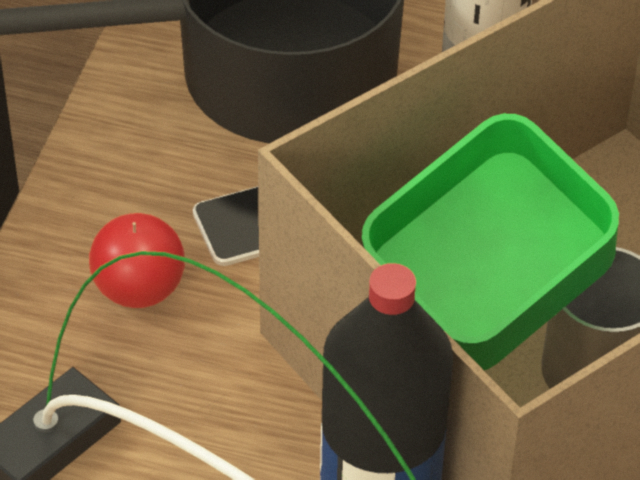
does the camera sit more than 4 m from the bin @ 497,235
Reply YES or NO. NO
The bottle @ 388,383 — depth? around 1.42 m
I need to know: is the point at 361,403 over 3 m from the camera? Reply YES or NO. NO
What's farther from the viewpoint: the point at 377,366 or the point at 282,57? the point at 282,57
Estimate depth: the point at 290,0. around 2.01 m
I want to know how far the point at 78,472 is from the camera. around 1.67 m
Distance of the bottle @ 388,383 relative to the bin @ 497,235? around 0.29 m
Is it more than 1.2 m from the camera to the point at 486,84? Reply YES or NO. YES
